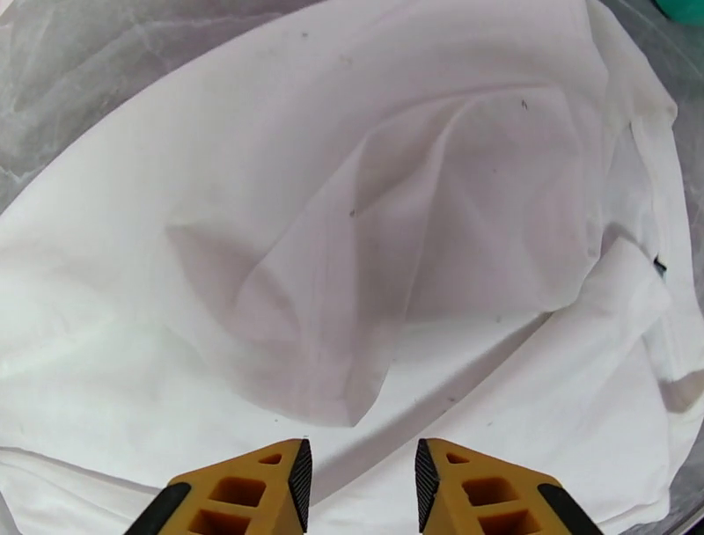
> What depth does the camera see the spot at [94, 108] at?
A) 22.4 centimeters B) 14.7 centimeters C) 6.3 centimeters D) 9.6 centimeters
B)
> From where this photo was taken, how far away is the spot at [228, 87]?
A) 14.2 centimeters B) 7.1 centimeters
A)
> What distance separates the spot at [437, 199] from the camera?
A) 33.6 centimeters B) 52.0 centimeters C) 21.7 centimeters D) 14.1 centimeters
D)
> How far away does the spot at [540, 261] sit from the point where this was shot?
A) 14.0 centimeters B) 4.3 centimeters C) 7.8 centimeters D) 25.1 centimeters
A)
> Quick one: depth of the spot at [580, 456]?
A) 14.4 centimeters B) 31.5 centimeters
A)
